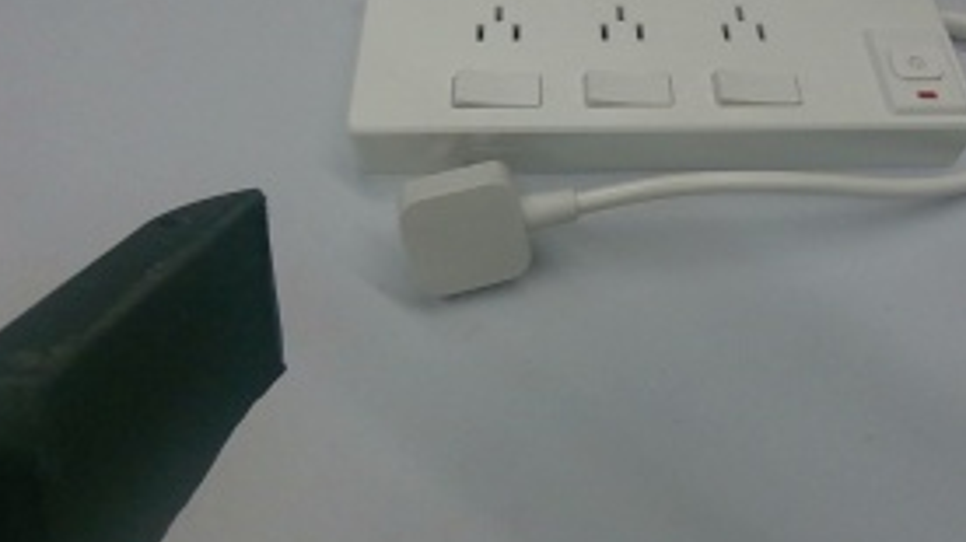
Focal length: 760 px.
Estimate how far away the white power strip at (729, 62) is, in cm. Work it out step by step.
True span ≈ 21.2 cm
Endpoints: (358, 62), (960, 62)
Apparent span = 960 − 358 = 602 px
Depth = focal length × true span ÷ apparent span = 760 × 21.2 ÷ 602 = 26.8 cm
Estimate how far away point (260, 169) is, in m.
0.27
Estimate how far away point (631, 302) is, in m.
0.24
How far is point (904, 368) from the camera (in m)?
0.23
